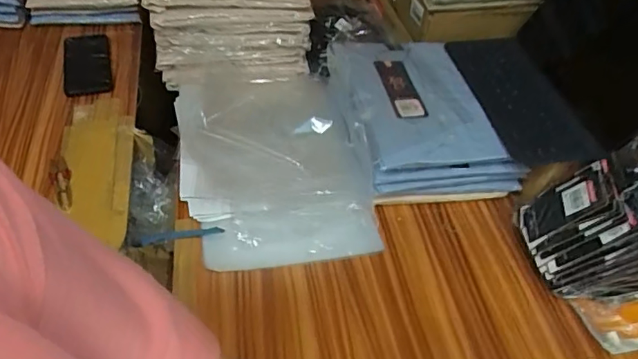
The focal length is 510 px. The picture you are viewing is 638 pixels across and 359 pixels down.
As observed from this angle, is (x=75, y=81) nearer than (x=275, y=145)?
No

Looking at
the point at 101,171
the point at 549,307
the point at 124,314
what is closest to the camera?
the point at 124,314

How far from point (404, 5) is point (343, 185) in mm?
453

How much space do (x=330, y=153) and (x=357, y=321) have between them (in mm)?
224

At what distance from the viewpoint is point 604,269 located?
1.984 feet

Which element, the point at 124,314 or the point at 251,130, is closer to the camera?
the point at 124,314

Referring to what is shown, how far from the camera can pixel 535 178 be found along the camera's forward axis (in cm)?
72.1

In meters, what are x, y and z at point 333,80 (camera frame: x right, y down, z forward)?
(0.022, -0.160, 0.828)

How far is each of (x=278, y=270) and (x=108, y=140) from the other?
36.0 centimetres

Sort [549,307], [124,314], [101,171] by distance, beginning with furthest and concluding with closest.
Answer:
[101,171]
[549,307]
[124,314]

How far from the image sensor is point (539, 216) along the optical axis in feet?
2.239

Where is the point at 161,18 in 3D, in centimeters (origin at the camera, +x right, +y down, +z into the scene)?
(-24.6, -25.1, 77.1)

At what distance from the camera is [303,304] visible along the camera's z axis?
2.013ft

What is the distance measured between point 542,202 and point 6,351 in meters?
0.642

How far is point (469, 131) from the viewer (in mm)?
697

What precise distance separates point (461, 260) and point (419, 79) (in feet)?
0.870

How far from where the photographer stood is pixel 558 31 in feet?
3.020

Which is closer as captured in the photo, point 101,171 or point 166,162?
point 101,171

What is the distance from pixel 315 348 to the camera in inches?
23.13

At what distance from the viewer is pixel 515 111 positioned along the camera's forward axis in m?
0.737

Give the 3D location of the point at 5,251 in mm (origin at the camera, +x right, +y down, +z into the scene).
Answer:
(-142, 33, 218)

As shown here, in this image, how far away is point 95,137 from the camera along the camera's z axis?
0.777m

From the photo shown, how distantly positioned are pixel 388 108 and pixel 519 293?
287 millimetres
